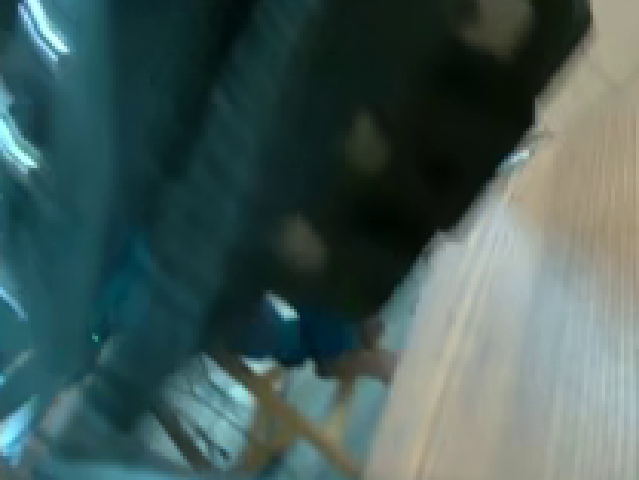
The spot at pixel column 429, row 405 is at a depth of 682 mm.
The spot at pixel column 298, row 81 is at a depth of 123 mm.
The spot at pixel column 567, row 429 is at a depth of 536 mm.
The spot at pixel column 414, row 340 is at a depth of 771 mm.
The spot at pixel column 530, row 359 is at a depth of 616 mm.
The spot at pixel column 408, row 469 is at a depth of 644 mm.
